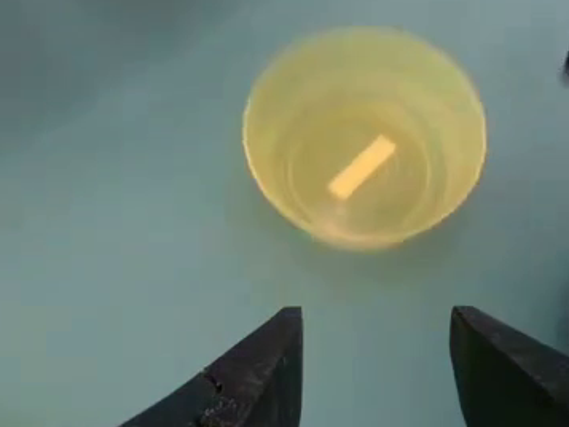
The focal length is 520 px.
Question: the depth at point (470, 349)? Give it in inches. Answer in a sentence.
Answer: Point (470, 349) appears at a camera distance of 4 inches.

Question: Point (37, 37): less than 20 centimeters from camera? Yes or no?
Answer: No.

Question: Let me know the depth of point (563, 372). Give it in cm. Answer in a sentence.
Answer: Point (563, 372) is at a depth of 7 centimeters.

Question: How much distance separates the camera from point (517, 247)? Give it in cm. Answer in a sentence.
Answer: From the viewpoint of this photo, point (517, 247) is 29 centimeters away.

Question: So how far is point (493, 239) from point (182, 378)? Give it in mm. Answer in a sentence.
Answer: Point (493, 239) and point (182, 378) sit about 192 millimeters from each other.

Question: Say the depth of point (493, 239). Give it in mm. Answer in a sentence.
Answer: Along the camera's viewing axis, point (493, 239) is 296 millimeters out.

